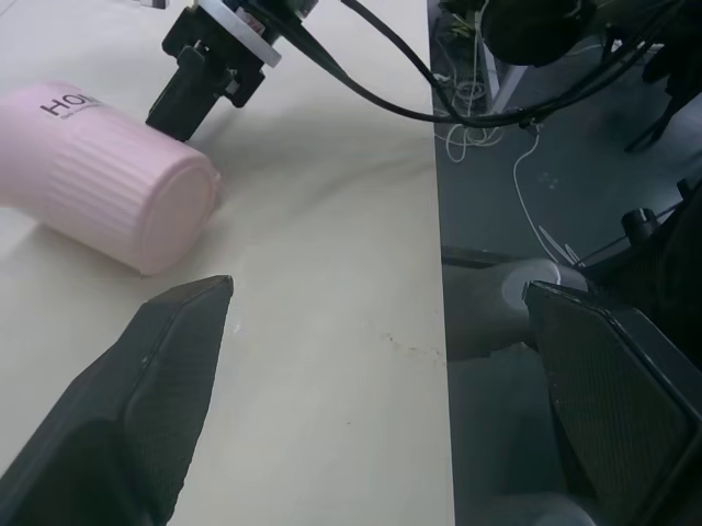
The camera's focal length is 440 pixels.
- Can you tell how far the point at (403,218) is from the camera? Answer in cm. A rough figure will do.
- Estimated at 31 cm.
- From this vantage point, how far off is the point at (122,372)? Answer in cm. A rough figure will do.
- About 6 cm from the camera.
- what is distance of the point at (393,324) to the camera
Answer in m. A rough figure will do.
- Around 0.26 m.
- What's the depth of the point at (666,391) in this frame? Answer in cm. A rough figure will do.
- It's roughly 6 cm from the lens.
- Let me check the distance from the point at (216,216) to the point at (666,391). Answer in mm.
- That's roughly 267 mm.
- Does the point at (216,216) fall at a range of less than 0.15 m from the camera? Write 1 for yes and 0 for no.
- 0
